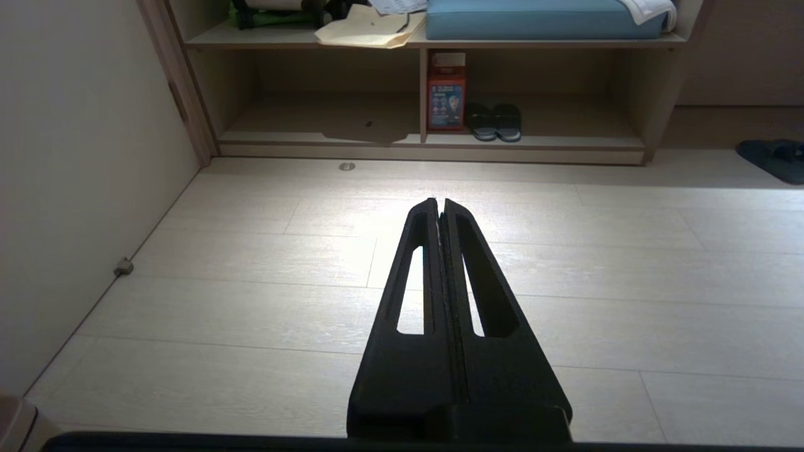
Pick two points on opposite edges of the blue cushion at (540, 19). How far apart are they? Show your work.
Actual span ≈ 69.8 cm
Edges: (426, 19), (664, 19)
Span in pixels = 664 − 426 = 238 px
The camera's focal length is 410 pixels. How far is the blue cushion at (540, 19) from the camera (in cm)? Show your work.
Distance = focal length × actual span / span in pixels = 410 × 69.8 / 238 = 120.2 cm
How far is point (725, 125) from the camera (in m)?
1.663
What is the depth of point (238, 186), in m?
1.424
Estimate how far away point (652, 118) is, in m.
1.389
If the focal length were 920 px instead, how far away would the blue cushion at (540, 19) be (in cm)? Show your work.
Distance = focal length × actual span / span in pixels = 920 × 69.8 / 238 = 269.8 cm
